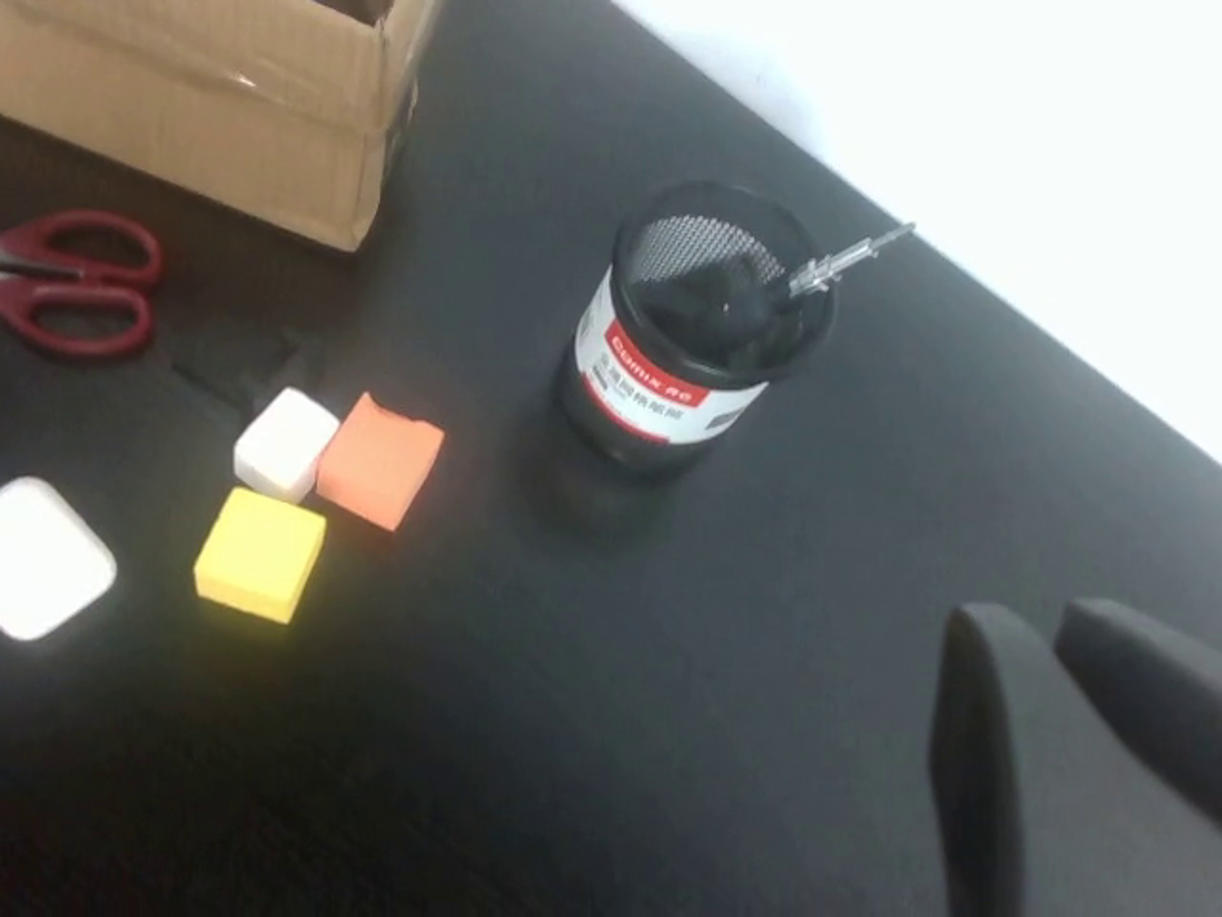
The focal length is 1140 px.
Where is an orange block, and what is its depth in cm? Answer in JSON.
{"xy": [375, 467], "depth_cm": 43.9}
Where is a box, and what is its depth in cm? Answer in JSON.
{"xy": [270, 106], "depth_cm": 42.0}
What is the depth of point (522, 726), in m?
0.449
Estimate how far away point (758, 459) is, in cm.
52.9
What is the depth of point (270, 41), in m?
0.388
